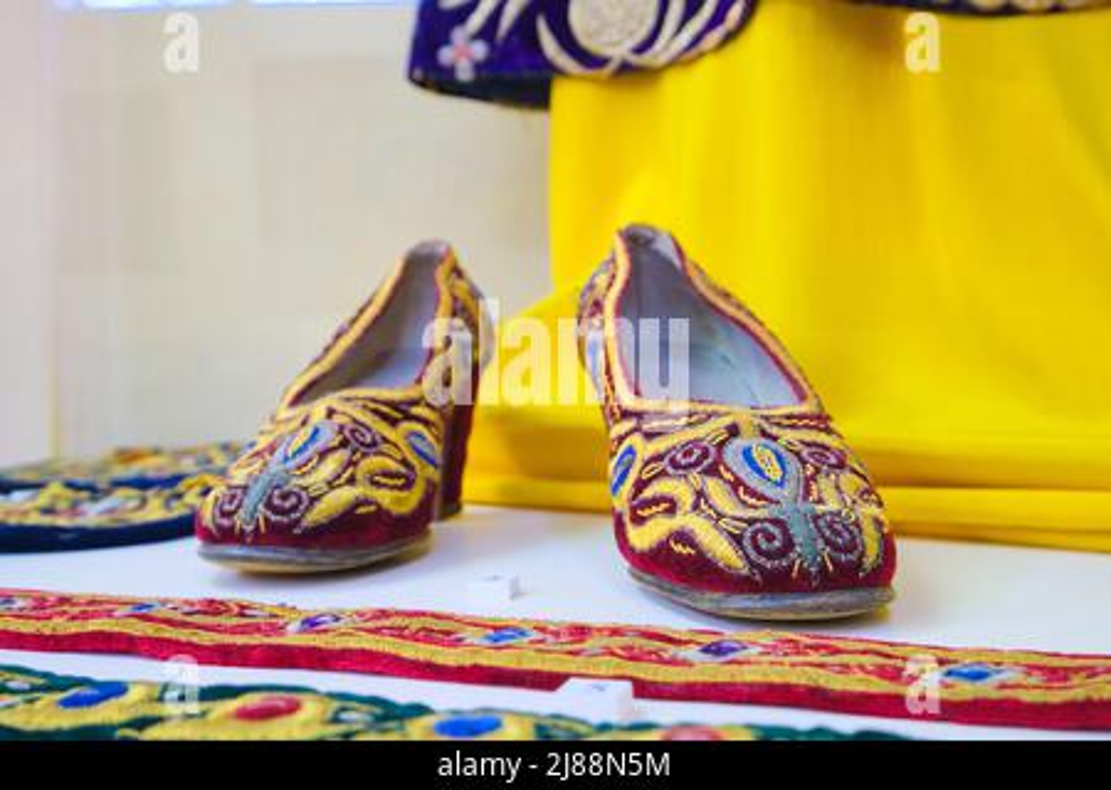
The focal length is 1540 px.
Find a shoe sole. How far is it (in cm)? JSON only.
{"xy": [773, 601], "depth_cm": 45.5}
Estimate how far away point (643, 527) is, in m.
0.490
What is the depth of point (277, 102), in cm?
87.1
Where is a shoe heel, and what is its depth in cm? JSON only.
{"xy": [453, 460], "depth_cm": 65.1}
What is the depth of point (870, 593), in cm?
45.9
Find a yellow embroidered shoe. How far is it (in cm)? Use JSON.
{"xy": [722, 450], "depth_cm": 49.7}
